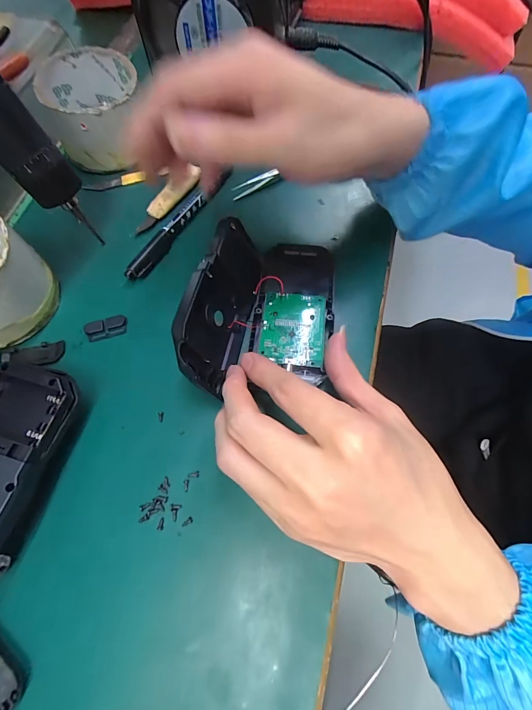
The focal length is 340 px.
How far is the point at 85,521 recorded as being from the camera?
0.655ft

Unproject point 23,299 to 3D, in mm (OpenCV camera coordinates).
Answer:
(-161, -37, 225)

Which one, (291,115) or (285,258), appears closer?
(291,115)

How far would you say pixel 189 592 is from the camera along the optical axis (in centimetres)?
18.7

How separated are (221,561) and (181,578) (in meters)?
0.024

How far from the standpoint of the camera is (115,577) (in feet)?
0.628

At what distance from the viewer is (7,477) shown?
175mm

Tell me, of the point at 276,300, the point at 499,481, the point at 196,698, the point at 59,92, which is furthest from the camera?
the point at 499,481

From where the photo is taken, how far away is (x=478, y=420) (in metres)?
0.355

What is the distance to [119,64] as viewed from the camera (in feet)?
0.948

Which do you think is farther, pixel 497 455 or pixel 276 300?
pixel 497 455

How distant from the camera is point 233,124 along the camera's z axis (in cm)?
18.0

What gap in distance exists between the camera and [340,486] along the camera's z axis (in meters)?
0.152

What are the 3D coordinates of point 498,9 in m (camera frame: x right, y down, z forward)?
(0.260, -0.387, 0.380)

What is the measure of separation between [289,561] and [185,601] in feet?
0.199

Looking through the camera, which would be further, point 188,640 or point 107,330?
point 107,330

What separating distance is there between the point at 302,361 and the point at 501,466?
260 millimetres

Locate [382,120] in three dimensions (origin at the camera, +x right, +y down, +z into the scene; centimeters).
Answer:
(6.5, -13.1, 19.0)

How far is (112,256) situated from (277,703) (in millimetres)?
305

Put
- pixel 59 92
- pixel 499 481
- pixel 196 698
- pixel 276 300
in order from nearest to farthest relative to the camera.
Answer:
pixel 196 698, pixel 276 300, pixel 59 92, pixel 499 481

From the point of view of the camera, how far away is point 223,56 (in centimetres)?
16.8

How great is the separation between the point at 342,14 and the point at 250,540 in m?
0.540

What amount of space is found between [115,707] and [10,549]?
97 mm
